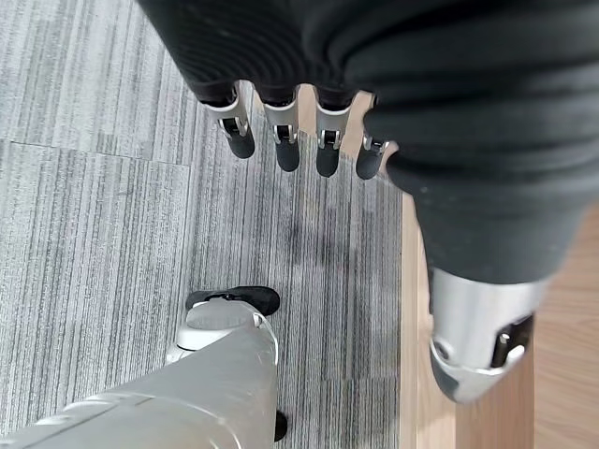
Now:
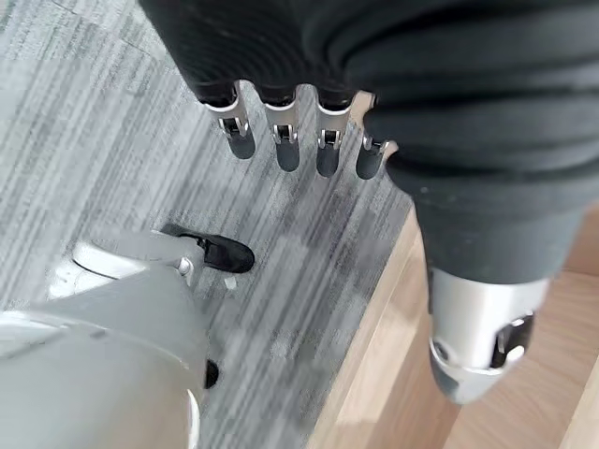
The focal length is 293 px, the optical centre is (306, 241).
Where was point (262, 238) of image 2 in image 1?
[279, 274]
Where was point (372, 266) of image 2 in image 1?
[388, 261]
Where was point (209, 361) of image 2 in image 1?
[277, 412]
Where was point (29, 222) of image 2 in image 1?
[69, 339]
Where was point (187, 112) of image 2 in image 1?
[175, 191]
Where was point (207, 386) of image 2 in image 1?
[278, 438]
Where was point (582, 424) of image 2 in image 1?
out of view
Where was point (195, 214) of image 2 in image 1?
[211, 275]
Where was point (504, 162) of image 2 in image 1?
on the gripper
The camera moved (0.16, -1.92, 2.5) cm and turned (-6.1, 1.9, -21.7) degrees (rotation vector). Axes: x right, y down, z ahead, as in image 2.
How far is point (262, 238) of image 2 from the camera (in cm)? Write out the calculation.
In image 1: (279, 274)
Lens distortion: small
Corrected for the turn = (279, 274) rotated by (6.1, -1.9, 21.7) degrees = (265, 229)
Disparity in y = 229 − 238 = -9 px, too small to triangulate
Estimated depth ≈ 62.1 cm
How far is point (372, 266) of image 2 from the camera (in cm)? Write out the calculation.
In image 1: (388, 261)
Lens distortion: small
Corrected for the turn = (388, 261) rotated by (6.1, -1.9, 21.7) degrees = (370, 257)
Disparity in y = 257 − 266 = -9 px, too small to triangulate
Estimated depth ≈ 71.3 cm
